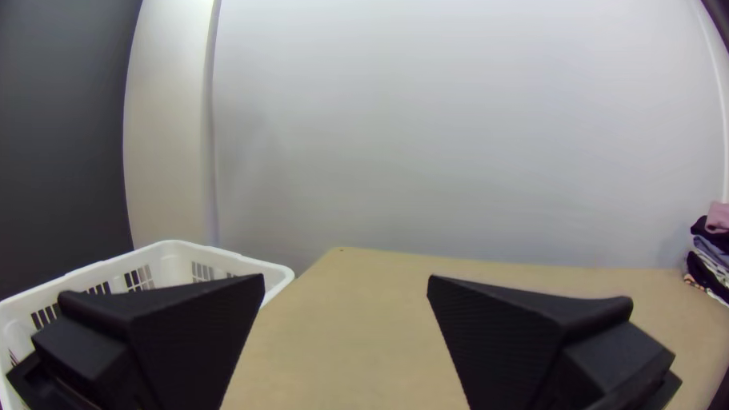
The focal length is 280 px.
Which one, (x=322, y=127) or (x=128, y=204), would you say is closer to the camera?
(x=322, y=127)

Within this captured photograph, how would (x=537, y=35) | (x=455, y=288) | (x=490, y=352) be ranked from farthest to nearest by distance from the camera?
1. (x=537, y=35)
2. (x=455, y=288)
3. (x=490, y=352)

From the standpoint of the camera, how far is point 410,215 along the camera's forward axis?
62.6 centimetres

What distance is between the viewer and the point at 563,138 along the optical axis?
508 millimetres

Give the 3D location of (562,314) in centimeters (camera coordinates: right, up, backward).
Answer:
(4.5, -2.4, -4.7)

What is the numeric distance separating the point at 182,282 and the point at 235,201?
0.277 metres

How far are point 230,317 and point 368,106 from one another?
589 millimetres

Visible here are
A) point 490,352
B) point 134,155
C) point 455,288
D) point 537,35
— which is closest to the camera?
point 490,352

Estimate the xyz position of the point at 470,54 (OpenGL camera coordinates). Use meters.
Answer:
(0.243, 0.338, -0.524)

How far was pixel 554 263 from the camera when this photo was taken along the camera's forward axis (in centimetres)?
55.3

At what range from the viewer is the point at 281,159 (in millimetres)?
668

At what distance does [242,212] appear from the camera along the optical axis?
0.724m

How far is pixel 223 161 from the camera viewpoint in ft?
2.331

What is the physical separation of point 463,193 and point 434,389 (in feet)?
1.492

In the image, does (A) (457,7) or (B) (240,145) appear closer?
(A) (457,7)

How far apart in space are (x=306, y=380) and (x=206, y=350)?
0.207 metres

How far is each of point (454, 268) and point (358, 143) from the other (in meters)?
0.343

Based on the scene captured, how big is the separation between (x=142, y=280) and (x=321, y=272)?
0.450 meters

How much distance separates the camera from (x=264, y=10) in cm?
60.1

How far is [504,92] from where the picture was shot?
1.721 feet

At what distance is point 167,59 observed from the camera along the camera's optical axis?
69.2 cm

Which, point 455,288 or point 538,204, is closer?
point 455,288

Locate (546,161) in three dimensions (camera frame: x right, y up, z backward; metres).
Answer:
(0.421, 0.101, -0.530)
